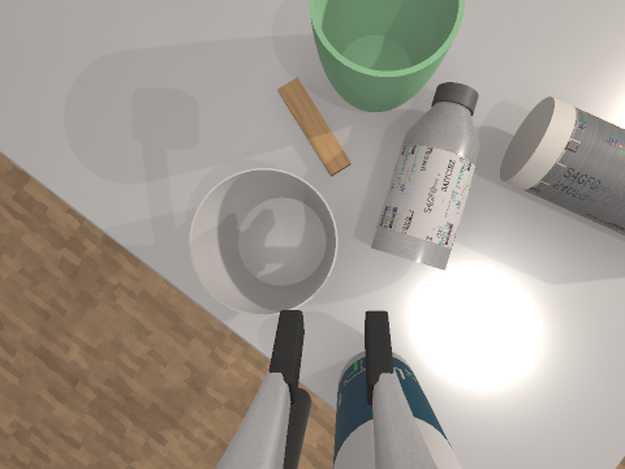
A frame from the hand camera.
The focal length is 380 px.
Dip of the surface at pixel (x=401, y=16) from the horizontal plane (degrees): 79°
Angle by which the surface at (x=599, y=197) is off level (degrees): 49°
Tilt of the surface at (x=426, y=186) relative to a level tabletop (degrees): 13°
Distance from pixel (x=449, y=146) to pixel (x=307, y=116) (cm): 11.1 cm
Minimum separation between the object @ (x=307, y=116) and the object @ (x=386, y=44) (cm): 2.0 cm
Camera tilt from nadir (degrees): 5°
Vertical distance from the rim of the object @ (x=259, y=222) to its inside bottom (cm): 6.5 cm
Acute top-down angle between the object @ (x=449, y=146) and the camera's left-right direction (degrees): 73°
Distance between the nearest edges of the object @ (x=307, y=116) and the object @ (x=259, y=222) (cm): 2.5 cm
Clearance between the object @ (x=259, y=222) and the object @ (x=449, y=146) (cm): 2.5 cm
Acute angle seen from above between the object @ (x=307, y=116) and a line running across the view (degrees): 58°
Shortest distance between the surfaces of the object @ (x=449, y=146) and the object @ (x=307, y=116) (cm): 3.5 cm
